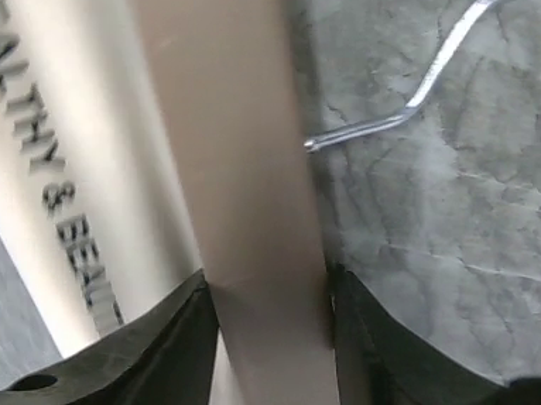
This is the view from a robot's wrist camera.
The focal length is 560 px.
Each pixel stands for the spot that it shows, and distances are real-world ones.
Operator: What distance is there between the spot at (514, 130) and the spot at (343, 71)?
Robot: ~4.2 centimetres
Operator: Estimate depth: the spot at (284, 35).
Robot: Looks like 11.5 centimetres.
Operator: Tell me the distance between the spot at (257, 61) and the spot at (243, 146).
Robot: Estimated: 1.8 centimetres.
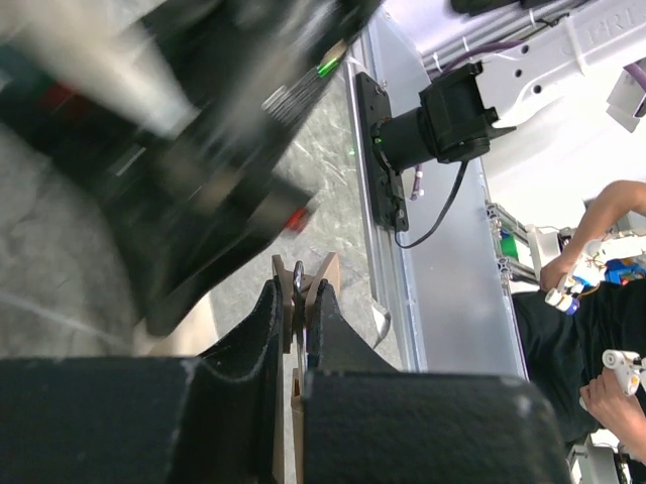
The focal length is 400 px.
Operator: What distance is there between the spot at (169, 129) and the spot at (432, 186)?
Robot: ~56.2 centimetres
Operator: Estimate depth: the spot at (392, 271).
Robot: Looks like 45.0 centimetres.
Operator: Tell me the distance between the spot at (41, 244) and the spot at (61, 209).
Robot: Estimated: 2.0 centimetres.
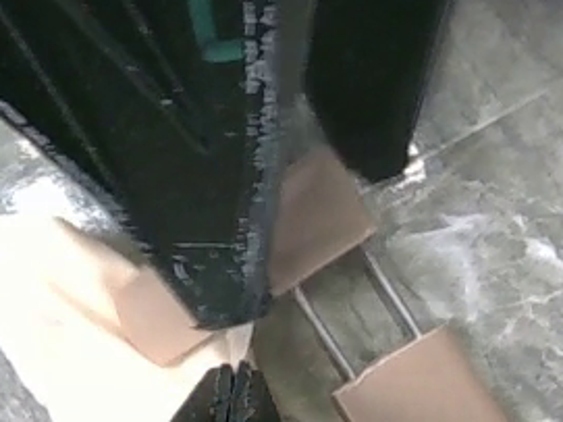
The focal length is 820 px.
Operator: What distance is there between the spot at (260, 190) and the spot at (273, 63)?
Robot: ~2.0 centimetres
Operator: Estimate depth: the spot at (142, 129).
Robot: Looks like 11.7 centimetres.
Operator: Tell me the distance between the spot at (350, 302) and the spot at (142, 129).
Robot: Estimated: 8.2 centimetres.
